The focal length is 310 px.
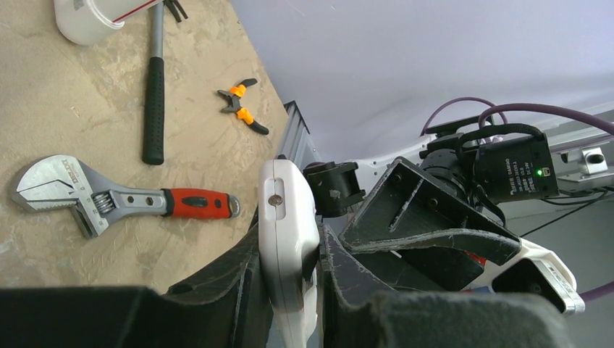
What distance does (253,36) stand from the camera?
2.190 feet

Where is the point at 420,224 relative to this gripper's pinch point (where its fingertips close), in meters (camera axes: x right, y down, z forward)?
(0.080, 0.007, 0.059)

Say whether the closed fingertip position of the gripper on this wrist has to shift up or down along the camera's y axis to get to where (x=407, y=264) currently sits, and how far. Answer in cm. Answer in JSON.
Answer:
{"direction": "down", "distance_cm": 4.7}

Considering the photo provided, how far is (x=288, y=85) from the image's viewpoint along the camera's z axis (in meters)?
0.74

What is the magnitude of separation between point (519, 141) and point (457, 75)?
1.648 ft

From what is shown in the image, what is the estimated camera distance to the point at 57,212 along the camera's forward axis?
0.23 meters

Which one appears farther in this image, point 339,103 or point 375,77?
point 339,103

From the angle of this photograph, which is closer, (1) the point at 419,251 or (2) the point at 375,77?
(1) the point at 419,251

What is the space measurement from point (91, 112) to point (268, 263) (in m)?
0.27

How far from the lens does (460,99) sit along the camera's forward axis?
727 millimetres

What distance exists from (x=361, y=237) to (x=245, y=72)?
482mm

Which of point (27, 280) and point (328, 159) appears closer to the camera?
point (27, 280)

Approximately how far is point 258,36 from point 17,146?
53.6 cm

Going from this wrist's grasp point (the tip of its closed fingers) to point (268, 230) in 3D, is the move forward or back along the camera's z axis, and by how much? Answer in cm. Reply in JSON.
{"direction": "back", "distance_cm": 4.1}

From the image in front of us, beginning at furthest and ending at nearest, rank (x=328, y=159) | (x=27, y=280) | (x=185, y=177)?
(x=328, y=159)
(x=185, y=177)
(x=27, y=280)

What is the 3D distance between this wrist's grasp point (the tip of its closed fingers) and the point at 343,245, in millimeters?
44

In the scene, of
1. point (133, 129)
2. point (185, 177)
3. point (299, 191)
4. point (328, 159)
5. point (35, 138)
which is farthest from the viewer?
point (328, 159)

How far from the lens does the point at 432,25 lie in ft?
2.05

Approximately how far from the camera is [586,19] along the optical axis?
612 mm

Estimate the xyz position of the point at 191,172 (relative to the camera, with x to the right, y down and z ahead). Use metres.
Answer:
(-0.147, -0.005, 0.378)

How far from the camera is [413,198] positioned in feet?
0.72

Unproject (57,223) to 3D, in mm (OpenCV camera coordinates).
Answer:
(-191, 35, 231)

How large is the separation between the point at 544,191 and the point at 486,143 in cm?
6.1

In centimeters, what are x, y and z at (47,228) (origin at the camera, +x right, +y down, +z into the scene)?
(-19.2, 3.8, 22.4)

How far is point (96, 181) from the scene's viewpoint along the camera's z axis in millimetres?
252

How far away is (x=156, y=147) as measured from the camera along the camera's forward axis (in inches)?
12.48

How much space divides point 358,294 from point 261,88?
594 millimetres
